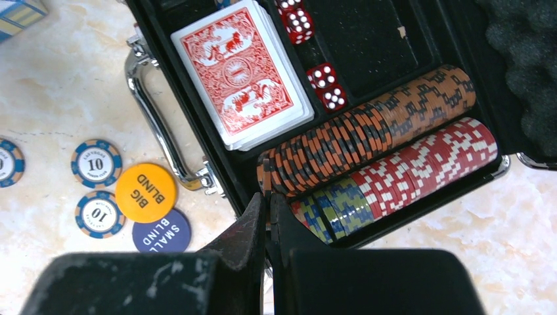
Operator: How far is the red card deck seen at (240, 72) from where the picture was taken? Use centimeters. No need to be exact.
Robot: 20 centimeters
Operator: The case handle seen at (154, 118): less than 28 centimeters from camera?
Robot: yes
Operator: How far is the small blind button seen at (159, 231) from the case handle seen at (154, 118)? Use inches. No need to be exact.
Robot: 4 inches
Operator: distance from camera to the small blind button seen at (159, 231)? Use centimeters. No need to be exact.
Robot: 24 centimeters
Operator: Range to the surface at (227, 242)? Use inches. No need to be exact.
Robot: 3 inches
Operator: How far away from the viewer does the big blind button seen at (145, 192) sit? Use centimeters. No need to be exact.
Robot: 23 centimeters
